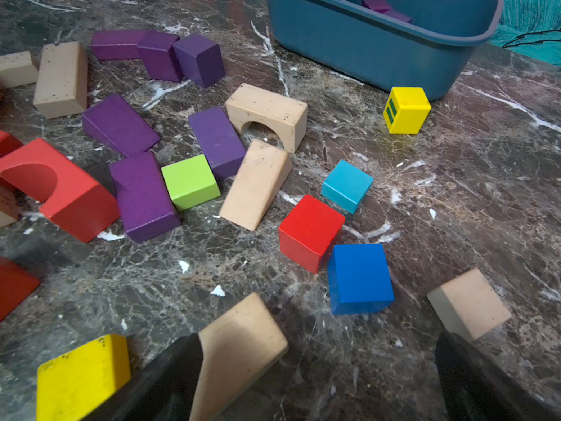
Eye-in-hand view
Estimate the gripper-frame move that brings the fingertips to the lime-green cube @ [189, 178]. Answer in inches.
Measured from the fingertips in the gripper frame, the lime-green cube @ [189, 178] lies 3.5 in left, 1.2 in up and 3.9 in forward.
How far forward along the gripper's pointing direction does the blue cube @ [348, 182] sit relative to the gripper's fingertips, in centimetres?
Looks like 10.8 cm.
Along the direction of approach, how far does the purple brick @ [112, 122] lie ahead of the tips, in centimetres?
Approximately 12.9 cm.
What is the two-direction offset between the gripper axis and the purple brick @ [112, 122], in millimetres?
The in-plane displacement from the gripper axis to the purple brick @ [112, 122] amounts to 156 mm left and 61 mm up.
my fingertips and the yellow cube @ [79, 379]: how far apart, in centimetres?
That's about 11.0 cm.
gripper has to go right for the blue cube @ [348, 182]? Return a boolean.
true
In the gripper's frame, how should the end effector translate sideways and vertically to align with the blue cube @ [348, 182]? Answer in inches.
To line the gripper up with the blue cube @ [348, 182] in its own frame, it should move 0.9 in right and 1.0 in up.
